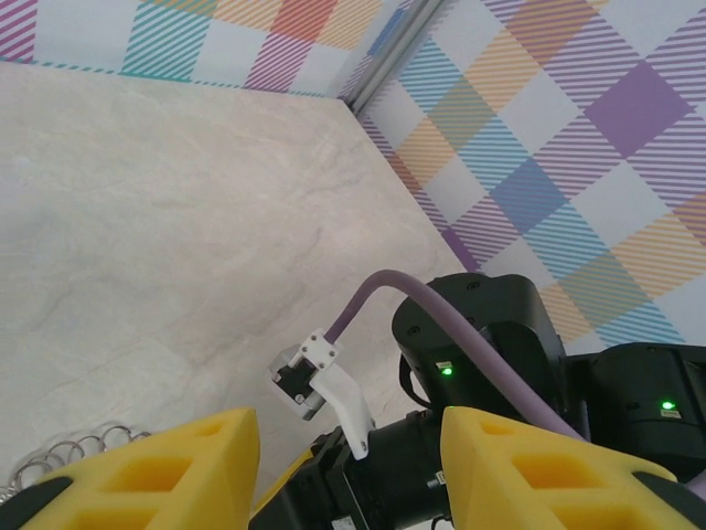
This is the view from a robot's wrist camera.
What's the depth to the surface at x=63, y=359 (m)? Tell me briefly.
The surface at x=63, y=359 appears at a camera distance of 0.297 m.

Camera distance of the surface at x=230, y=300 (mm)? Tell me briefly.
In this image, the depth of the surface at x=230, y=300 is roughly 401 mm.

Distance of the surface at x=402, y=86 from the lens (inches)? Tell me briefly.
The surface at x=402, y=86 is at a depth of 30.4 in.

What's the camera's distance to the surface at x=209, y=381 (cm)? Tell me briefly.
From where the picture was taken, the surface at x=209, y=381 is about 34.7 cm away.

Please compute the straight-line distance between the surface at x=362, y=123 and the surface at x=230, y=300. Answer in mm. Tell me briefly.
The surface at x=362, y=123 and the surface at x=230, y=300 sit about 553 mm from each other.

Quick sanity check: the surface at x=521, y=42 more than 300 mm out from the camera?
Yes

